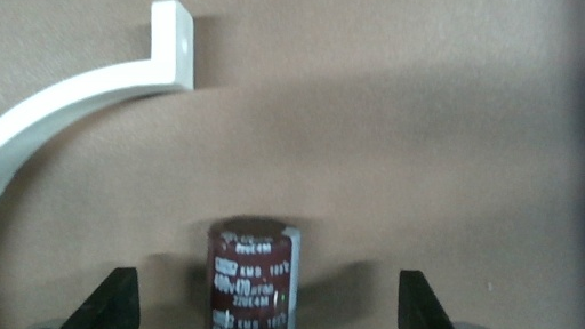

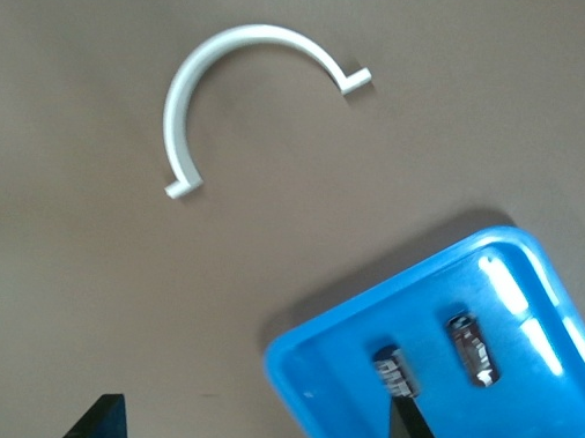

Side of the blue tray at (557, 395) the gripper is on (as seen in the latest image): left
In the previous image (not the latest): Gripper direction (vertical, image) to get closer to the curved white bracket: up.
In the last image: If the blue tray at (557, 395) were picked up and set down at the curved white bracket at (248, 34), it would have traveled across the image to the left.
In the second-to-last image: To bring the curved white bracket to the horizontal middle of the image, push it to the right.
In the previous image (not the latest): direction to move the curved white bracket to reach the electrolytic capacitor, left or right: right
